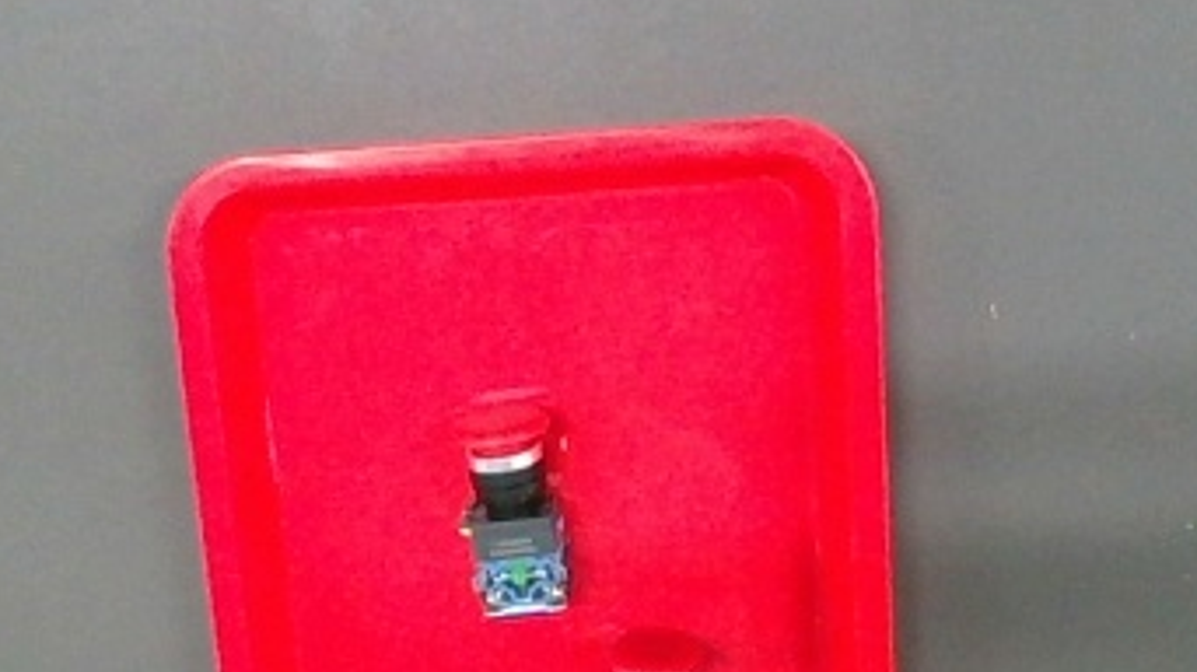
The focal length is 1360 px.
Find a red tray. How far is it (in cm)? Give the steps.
Position in the image: (670, 278)
Opposite edges: (209, 570), (887, 528)
Size in pixels = sqrt((887 - 209)^2 + (570 - 528)^2) = 679 px
Actual size: about 26.9 cm
Distance from the camera = focal length * actual size / size in pixels = 1360 * 26.9 / 679 = 53.9 cm
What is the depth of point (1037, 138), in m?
0.51
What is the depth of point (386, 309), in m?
0.54
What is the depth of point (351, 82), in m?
0.53
